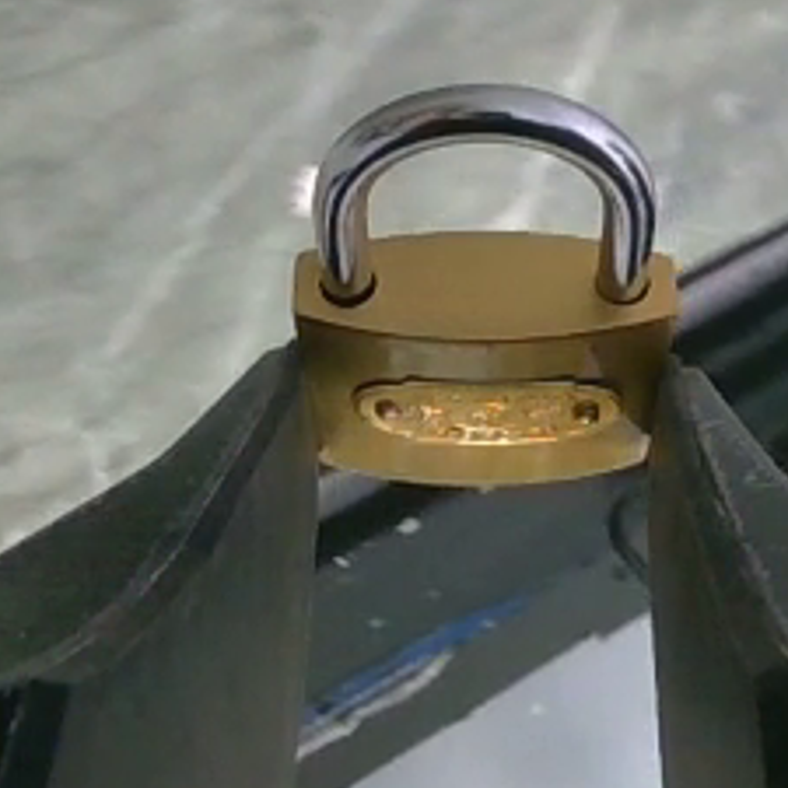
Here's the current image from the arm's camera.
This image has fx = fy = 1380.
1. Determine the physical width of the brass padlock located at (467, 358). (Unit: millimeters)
37 mm
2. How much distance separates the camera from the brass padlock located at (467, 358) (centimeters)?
13.0 cm
